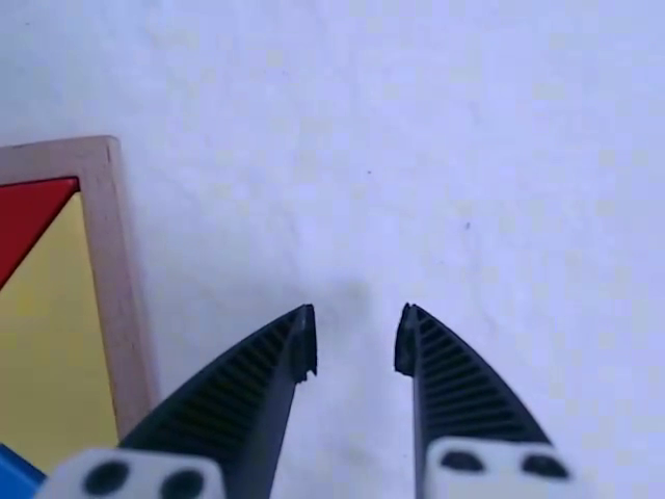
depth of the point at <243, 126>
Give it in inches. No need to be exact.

5 inches or so.

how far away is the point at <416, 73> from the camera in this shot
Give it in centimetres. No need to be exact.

It's roughly 13 centimetres from the lens.

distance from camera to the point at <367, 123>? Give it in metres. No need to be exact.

About 0.13 metres.

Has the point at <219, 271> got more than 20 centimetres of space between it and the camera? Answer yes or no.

No.

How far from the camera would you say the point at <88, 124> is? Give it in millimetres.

130 millimetres from the camera.

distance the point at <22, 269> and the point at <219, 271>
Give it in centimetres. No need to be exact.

Looks like 5 centimetres.

